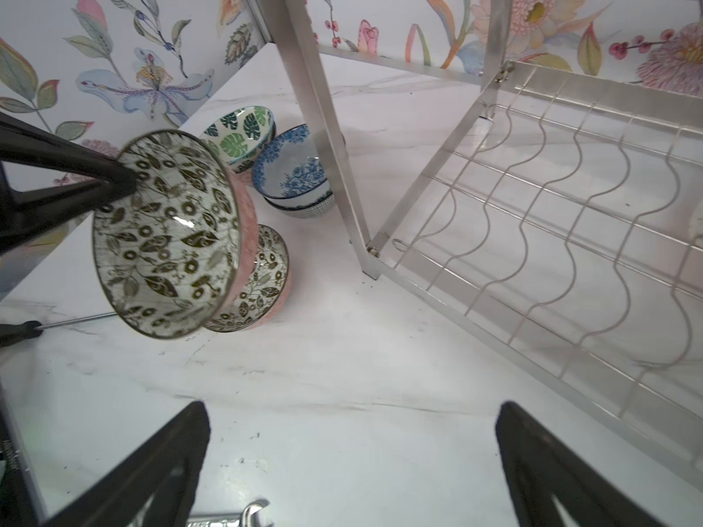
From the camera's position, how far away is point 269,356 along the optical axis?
326 millimetres

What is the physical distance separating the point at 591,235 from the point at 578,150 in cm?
10.7

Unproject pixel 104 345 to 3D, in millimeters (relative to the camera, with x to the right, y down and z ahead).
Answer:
(-324, 100, 389)

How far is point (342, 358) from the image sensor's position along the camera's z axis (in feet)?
1.007

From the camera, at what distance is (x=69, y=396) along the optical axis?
1.211 ft

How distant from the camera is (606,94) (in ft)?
1.015

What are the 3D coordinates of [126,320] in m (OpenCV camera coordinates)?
(-0.143, 0.034, 0.188)

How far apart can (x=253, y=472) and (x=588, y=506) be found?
0.296m

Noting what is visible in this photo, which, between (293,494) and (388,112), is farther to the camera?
(388,112)

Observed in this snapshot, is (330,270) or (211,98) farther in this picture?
(211,98)

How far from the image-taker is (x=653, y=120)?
0.977ft

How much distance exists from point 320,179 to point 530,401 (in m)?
0.308

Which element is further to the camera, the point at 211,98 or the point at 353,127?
the point at 211,98

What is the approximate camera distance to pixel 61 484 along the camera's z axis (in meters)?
0.326

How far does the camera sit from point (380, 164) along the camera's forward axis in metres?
0.403

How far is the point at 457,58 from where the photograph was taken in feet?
1.511

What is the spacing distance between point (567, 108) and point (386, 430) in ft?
1.338
